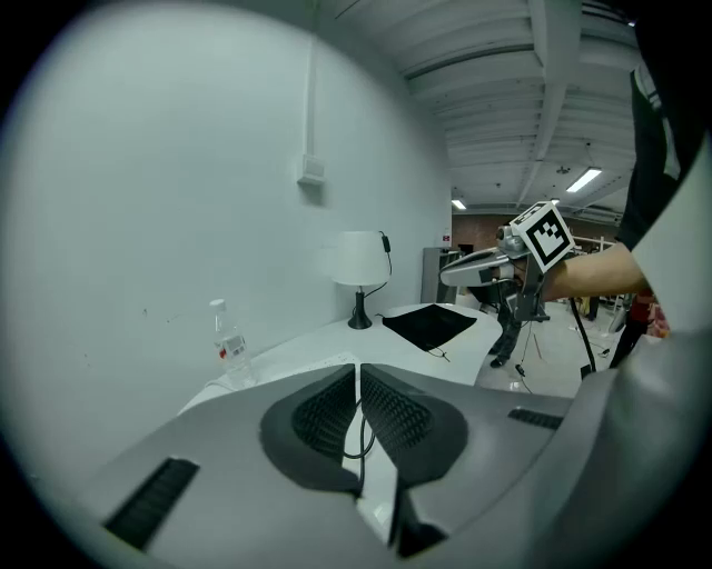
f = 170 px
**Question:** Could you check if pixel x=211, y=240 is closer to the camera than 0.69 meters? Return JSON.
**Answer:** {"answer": true}

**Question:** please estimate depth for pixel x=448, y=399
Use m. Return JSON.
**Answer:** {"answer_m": 0.063}

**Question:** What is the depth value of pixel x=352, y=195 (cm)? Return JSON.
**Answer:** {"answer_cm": 65.5}

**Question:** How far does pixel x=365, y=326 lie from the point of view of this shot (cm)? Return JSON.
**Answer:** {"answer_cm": 64.2}

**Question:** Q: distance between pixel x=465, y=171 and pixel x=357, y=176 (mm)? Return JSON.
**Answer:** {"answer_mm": 3494}

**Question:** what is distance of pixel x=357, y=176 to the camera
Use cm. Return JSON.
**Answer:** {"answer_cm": 65.9}

